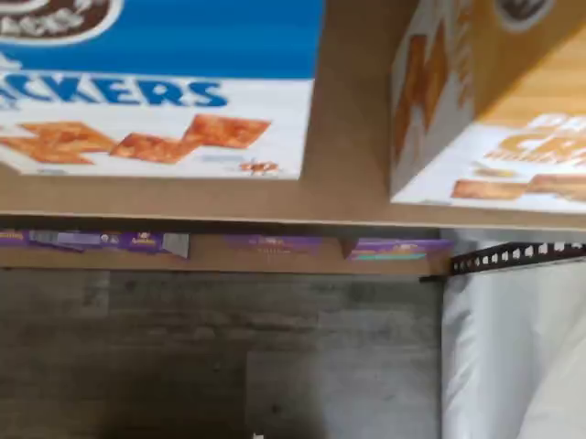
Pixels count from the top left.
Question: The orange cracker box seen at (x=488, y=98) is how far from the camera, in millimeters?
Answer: 141 mm

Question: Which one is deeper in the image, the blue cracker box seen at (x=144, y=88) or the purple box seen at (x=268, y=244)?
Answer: the purple box

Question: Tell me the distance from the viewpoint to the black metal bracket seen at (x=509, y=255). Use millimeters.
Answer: 692 mm

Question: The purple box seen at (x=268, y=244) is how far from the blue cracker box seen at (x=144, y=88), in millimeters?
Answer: 647 mm

